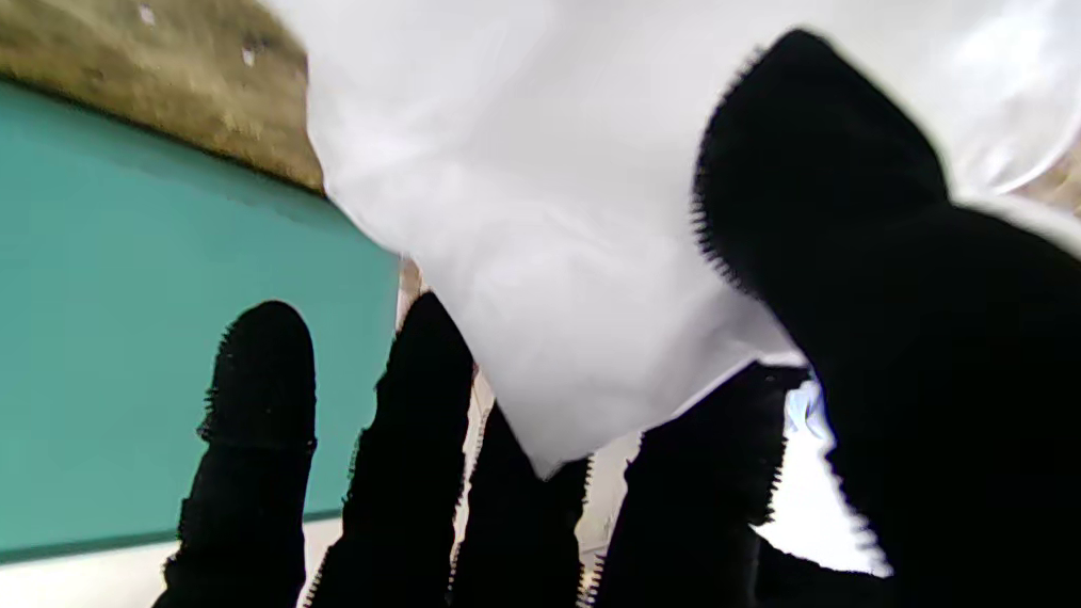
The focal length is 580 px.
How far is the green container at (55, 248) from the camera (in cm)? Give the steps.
True size ~ 14.4 cm
Opposite edges: (111, 121), (111, 545)
Size in the image = 545 - 121 = 424 px
Depth = focal length * true size / size in the image = 580 * 14.4 / 424 = 19.7 cm
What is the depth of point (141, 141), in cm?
20.5
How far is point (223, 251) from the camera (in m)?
0.229
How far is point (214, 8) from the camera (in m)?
0.134
